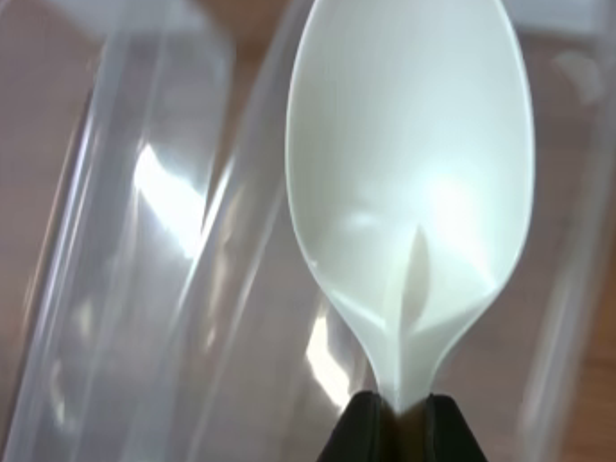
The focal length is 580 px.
1. What's the distance to point column 581, row 201 from the camera position, in mm? Answer in JSON.
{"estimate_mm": 259}
2. How much farther off is point column 260, row 122 than point column 588, row 49, in mm? Answer in JSON.
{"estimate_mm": 72}
3. What distance separates point column 581, row 201 from point column 260, row 122, in mm? Answer in JSON.
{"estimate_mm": 184}
4. Determine the additional camera distance of point column 179, row 15 over point column 518, row 407. Measure in mm. Answer in JSON.
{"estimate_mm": 102}
5. If I drew a straight line from point column 124, row 326 to point column 518, row 407, how long would it be, in mm? Answer in JSON.
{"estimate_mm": 219}
6. What is the depth value of point column 45, row 359, in mm? Answer in JSON.
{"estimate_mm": 366}
7. Give me the depth of point column 124, row 326. Measure in mm. Answer in JSON.
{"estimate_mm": 348}
